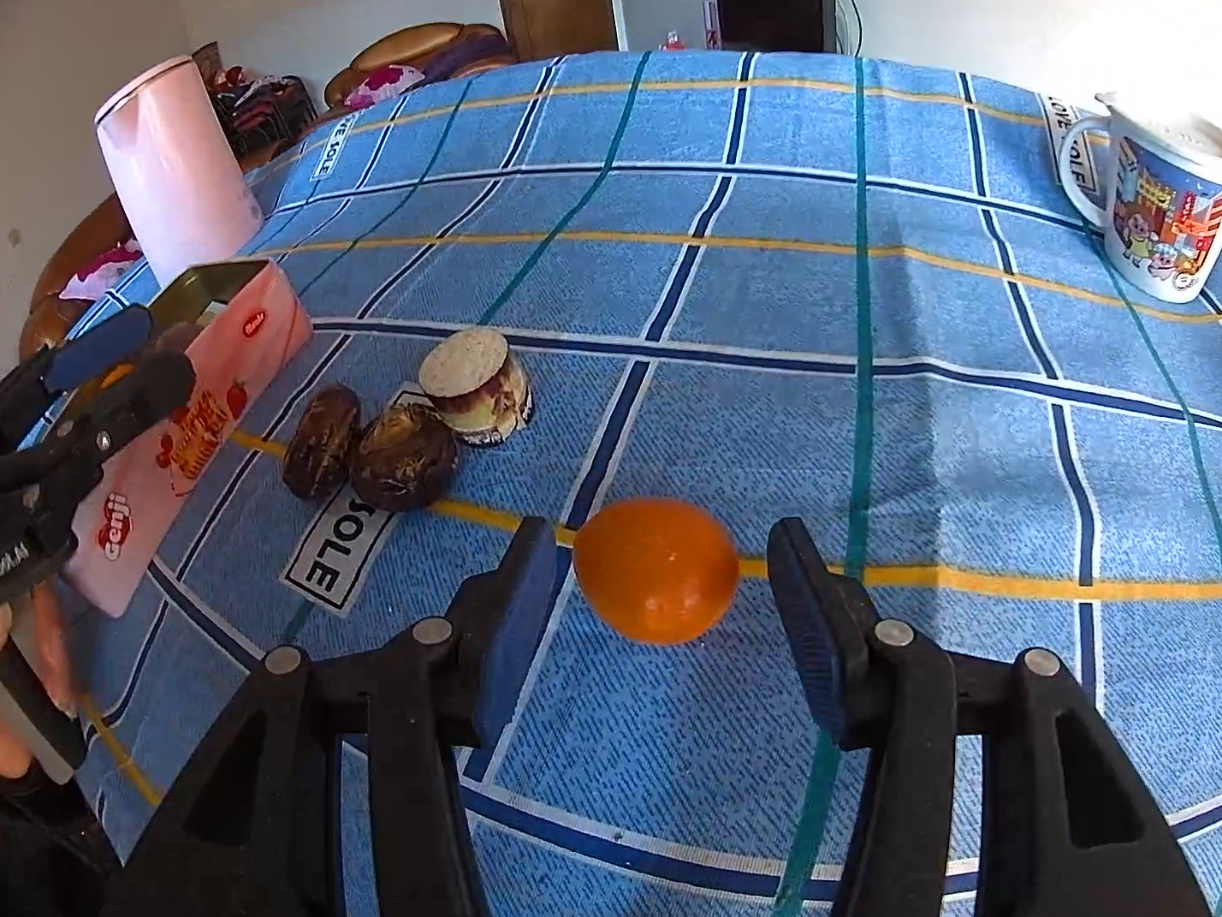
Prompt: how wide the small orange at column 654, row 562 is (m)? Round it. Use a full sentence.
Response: A gripper closing on the small orange at column 654, row 562 needs an opening of about 0.04 meters.

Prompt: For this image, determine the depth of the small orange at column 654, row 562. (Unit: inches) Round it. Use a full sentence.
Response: From the lens, the small orange at column 654, row 562 is about 4 inches away.

